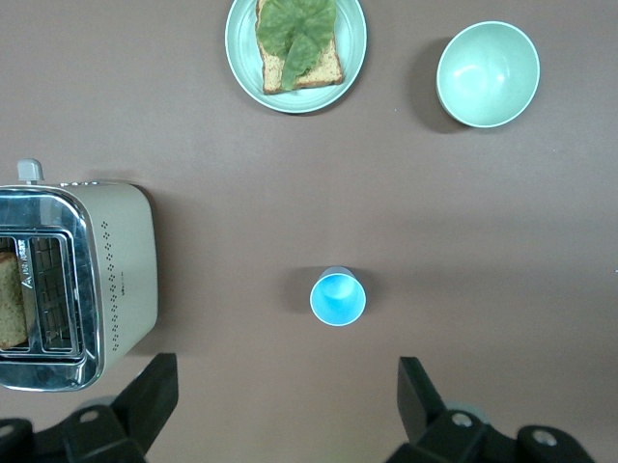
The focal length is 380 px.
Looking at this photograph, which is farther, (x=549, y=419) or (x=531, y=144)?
(x=549, y=419)

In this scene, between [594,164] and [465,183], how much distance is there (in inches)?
7.61

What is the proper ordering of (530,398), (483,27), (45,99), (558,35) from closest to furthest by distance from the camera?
1. (483,27)
2. (558,35)
3. (45,99)
4. (530,398)

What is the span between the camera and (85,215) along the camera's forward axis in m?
0.42

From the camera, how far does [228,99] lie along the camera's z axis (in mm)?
562

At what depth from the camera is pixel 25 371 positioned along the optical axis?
1.491 ft

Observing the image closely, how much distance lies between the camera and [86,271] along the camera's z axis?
0.43 metres

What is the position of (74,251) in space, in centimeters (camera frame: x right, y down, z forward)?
(-27.2, 1.8, 42.6)

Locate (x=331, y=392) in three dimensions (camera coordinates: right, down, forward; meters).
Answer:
(0.034, 0.267, 0.637)

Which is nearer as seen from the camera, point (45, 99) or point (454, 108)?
point (454, 108)

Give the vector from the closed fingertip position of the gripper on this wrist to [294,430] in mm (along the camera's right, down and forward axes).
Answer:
(-21, 279, 487)

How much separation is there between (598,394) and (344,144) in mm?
594

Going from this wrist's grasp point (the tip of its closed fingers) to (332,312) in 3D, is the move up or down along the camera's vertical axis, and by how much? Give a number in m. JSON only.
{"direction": "down", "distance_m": 0.051}

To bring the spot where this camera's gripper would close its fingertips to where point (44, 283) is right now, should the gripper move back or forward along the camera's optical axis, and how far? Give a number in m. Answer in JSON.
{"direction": "forward", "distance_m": 0.283}

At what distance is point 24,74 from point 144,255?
1.094 ft

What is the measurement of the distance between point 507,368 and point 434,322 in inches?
5.92

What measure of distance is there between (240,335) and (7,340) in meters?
0.31

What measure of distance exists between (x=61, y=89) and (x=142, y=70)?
131 millimetres

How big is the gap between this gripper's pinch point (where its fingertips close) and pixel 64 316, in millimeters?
428

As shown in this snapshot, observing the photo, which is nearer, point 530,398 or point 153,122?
point 153,122

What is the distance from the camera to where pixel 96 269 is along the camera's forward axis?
1.429 ft

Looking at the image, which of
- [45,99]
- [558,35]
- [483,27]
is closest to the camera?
[483,27]

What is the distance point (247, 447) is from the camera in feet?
2.16

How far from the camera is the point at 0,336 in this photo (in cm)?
42.8

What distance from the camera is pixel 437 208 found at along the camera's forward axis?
579mm

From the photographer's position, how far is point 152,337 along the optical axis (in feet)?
2.07

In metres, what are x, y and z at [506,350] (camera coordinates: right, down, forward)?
(0.322, 0.190, 0.614)
